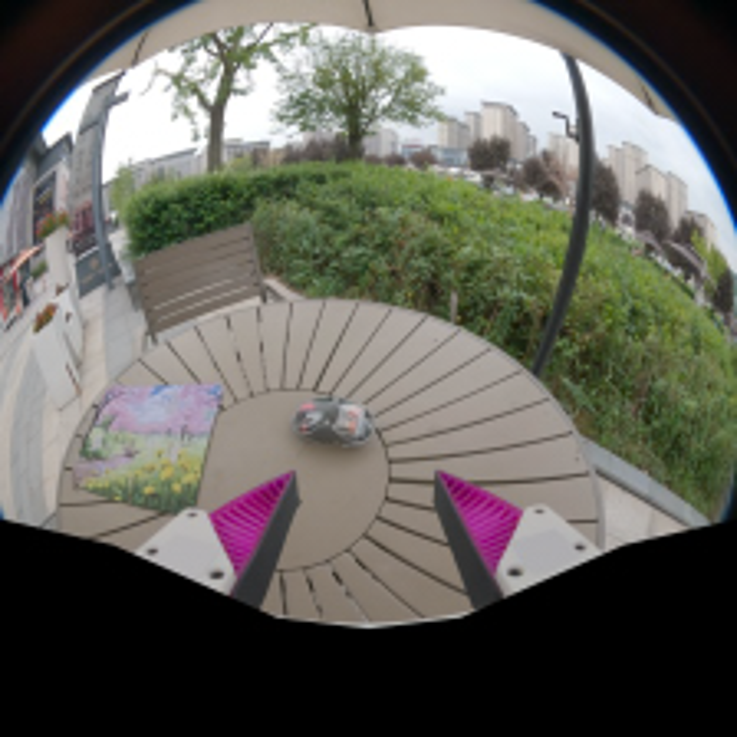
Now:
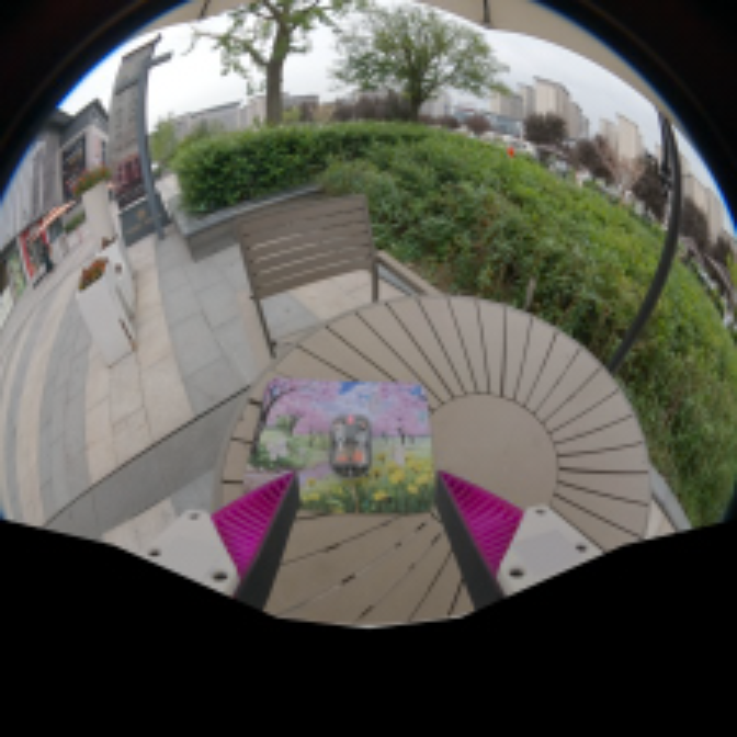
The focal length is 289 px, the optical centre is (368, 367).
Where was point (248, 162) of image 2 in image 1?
[183, 210]
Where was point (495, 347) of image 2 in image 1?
[327, 340]
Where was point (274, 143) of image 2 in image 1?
[209, 189]
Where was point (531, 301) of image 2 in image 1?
[455, 316]
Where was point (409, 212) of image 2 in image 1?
[330, 246]
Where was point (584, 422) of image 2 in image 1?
[452, 414]
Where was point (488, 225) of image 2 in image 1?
[405, 246]
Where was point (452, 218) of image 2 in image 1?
[370, 245]
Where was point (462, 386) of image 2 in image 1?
[266, 383]
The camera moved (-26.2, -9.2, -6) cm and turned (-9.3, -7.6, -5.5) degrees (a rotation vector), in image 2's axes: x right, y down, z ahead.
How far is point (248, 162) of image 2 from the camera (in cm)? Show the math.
In image 1: (183, 210)
Lens distortion: too large to triangulate
Depth ≈ 235.6 cm
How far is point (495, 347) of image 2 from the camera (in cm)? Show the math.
In image 1: (327, 340)
Lens distortion: too large to triangulate
Depth ≈ 56.1 cm
